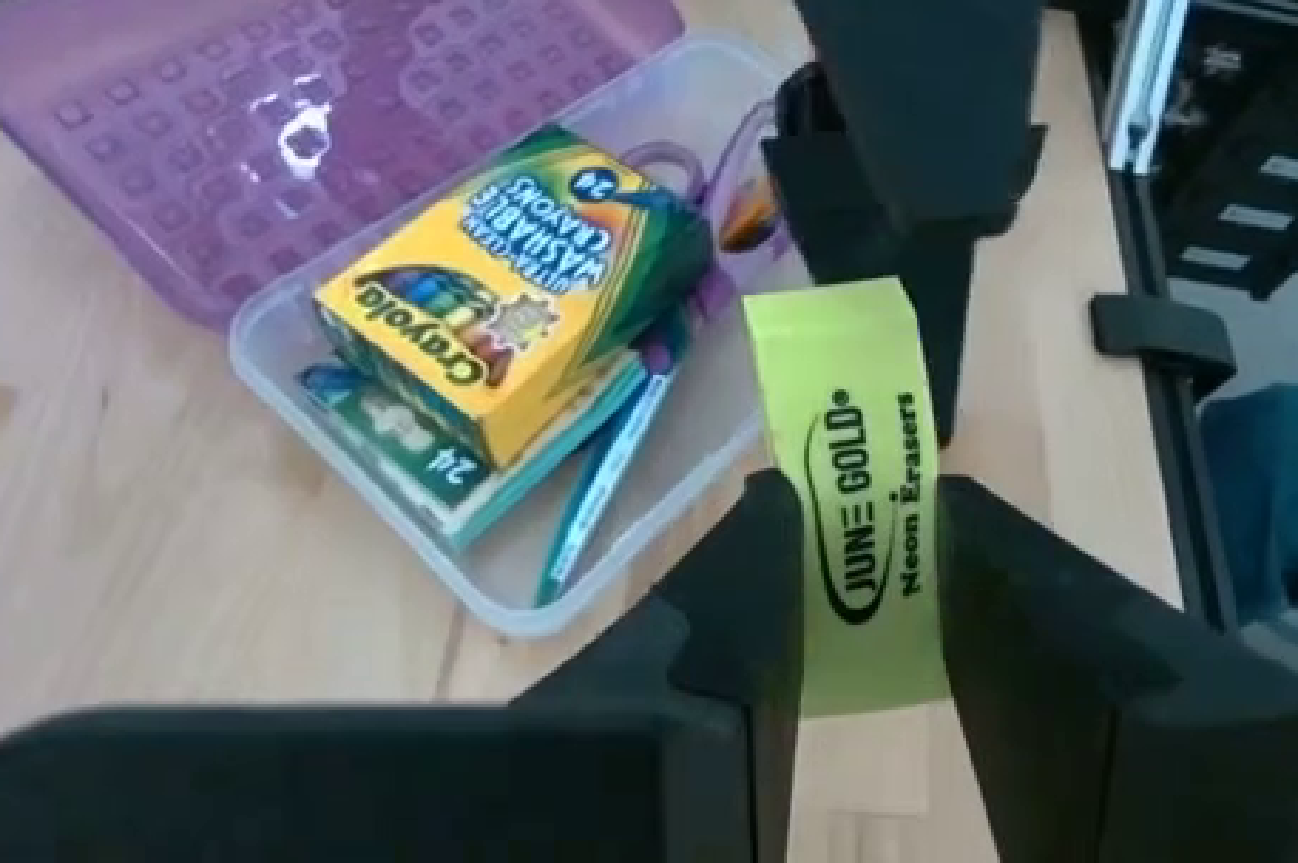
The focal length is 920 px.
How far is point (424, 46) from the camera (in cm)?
36.5
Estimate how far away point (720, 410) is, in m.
0.31
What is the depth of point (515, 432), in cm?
26.2
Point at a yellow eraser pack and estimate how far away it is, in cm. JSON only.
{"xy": [850, 495], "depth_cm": 10.4}
